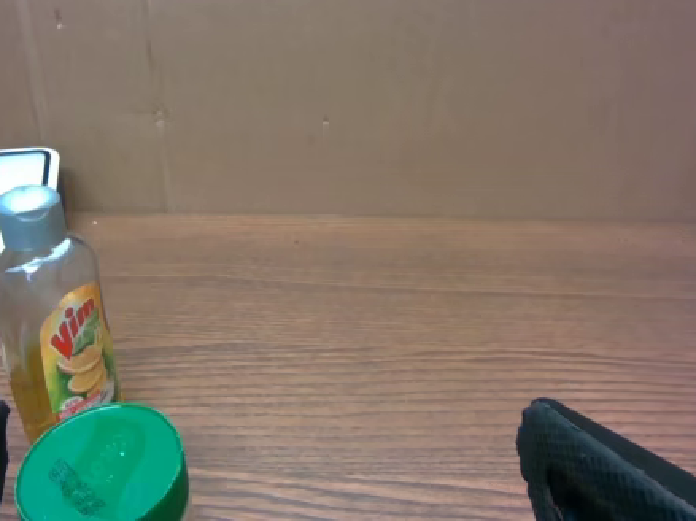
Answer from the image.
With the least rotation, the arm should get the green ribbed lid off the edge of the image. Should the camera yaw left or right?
Right
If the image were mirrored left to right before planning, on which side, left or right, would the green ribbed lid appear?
Right
